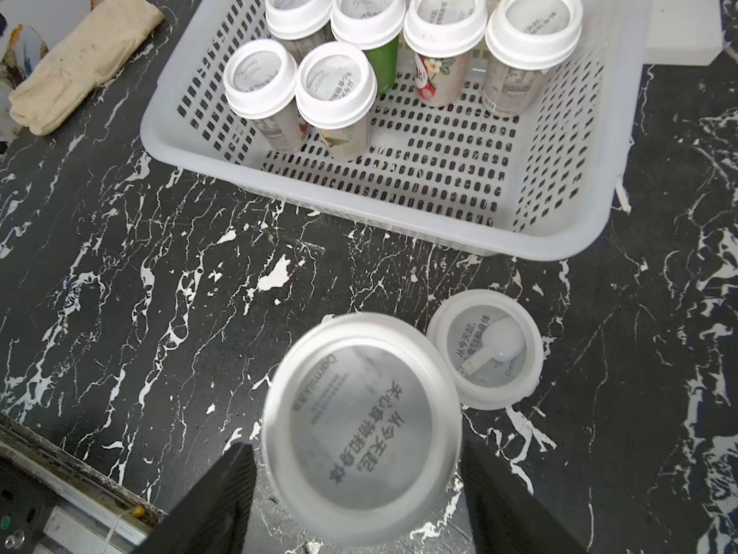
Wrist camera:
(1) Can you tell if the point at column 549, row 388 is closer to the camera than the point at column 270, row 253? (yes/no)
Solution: Yes.
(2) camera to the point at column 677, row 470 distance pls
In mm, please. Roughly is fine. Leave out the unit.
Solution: 230
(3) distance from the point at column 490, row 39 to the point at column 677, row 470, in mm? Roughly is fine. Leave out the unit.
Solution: 341
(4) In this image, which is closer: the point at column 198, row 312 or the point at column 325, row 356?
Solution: point at column 325, row 356
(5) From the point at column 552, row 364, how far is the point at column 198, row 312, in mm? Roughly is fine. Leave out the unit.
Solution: 334
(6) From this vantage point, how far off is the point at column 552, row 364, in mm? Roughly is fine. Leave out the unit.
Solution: 260
